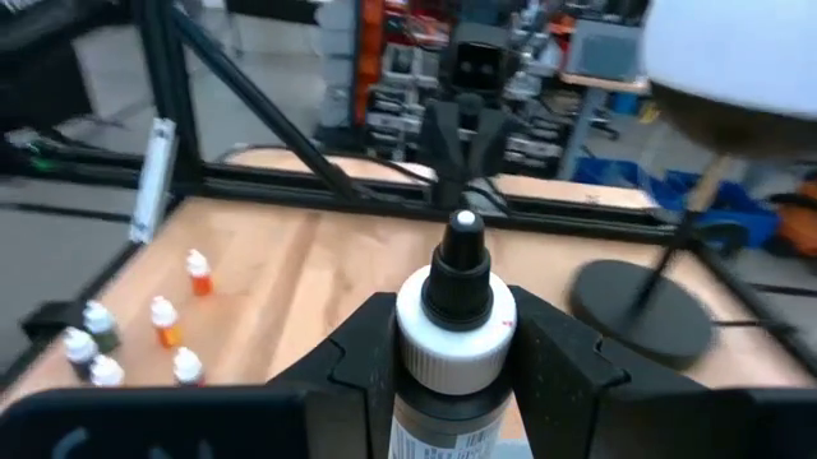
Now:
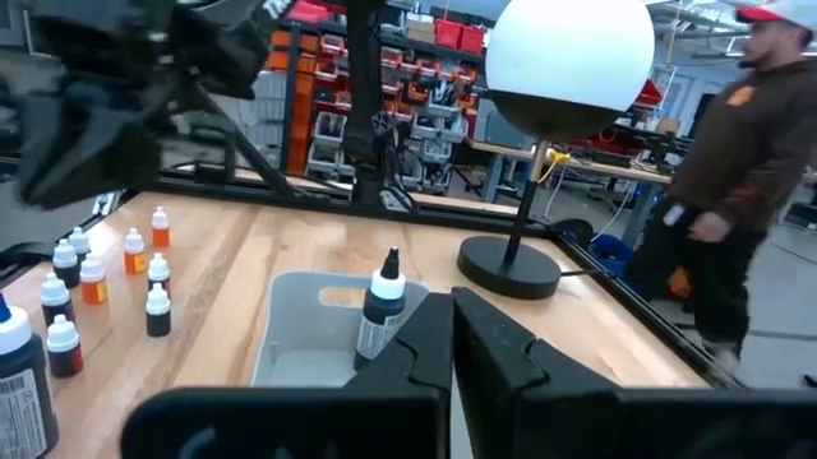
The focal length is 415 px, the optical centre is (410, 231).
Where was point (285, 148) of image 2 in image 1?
[353, 85]
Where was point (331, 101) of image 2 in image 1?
[402, 31]
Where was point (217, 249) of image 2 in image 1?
[268, 295]
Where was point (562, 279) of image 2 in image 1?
[715, 329]
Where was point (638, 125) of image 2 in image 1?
hidden
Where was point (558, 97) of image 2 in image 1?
[795, 106]
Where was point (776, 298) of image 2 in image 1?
out of view
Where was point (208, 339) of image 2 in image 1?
out of view
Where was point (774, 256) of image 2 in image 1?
out of view
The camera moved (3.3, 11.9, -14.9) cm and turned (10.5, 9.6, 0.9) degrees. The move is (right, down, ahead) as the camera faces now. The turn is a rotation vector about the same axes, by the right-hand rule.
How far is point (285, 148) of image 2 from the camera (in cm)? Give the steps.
In image 1: (353, 85)
Lens distortion: small
Corrected for the turn = (353, 85) rotated by (-10.5, -9.6, -0.9) degrees = (282, 164)
Shift in y = 164 − 148 = 16 px
Pixels from centre = 164 − 231 = -67 px
Depth = (focal length × move down − pixels from centre × move ahead) / shift = (415 × 11.9 − (-67) × (-14.9)) / 16 = (4938.5 − 998.3) / 16 = 3940.2 / 16 = 246.3 cm
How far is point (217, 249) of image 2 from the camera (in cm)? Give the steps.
In image 1: (268, 295)
Lens distortion: small
Corrected for the turn = (268, 295) rotated by (-10.5, -9.6, -0.9) degrees = (177, 388)
Shift in y = 388 − 249 = 139 px
Pixels from centre = 388 − 231 = 157 px
Depth = (focal length × move down − pixels from centre × move ahead) / shift = (415 × 11.9 − 157 × (-14.9)) / 139 = (4938.5 − (-2339.3)) / 139 = 7277.8 / 139 = 52.4 cm
